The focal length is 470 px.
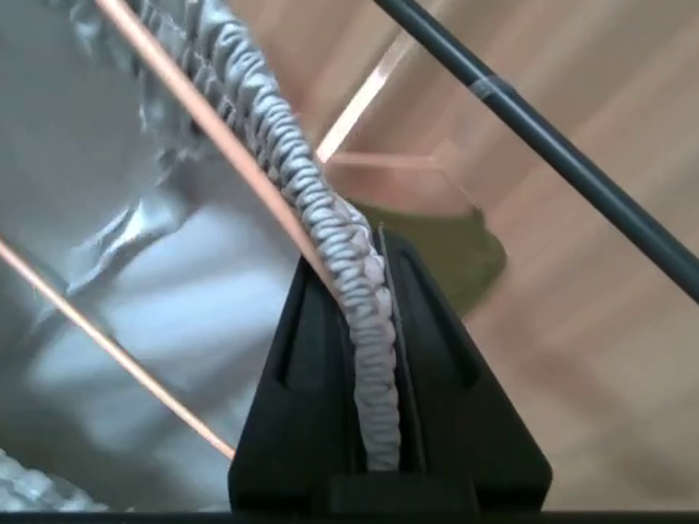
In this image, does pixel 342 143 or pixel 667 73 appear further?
pixel 342 143

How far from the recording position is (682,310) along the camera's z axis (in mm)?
696

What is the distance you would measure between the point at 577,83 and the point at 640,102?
7.5cm

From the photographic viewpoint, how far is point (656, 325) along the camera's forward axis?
0.721 meters

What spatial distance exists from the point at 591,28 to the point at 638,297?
1.250ft

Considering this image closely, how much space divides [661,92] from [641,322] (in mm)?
334

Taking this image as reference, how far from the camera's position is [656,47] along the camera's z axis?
1.842ft

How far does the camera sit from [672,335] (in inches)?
28.29

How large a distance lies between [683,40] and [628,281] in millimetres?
323

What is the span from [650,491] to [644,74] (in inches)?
27.77

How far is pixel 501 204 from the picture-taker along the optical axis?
736 mm

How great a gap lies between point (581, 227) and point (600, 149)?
0.387ft

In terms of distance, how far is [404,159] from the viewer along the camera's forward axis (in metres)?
0.778

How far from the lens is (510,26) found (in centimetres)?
61.2

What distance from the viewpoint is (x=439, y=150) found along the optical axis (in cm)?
74.3

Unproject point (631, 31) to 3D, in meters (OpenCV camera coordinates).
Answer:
(0.329, -0.271, 0.569)

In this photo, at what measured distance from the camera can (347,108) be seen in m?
0.773

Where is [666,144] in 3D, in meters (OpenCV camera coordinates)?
(0.397, -0.147, 0.613)

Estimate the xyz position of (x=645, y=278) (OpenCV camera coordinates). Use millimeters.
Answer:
(421, 24, 695)
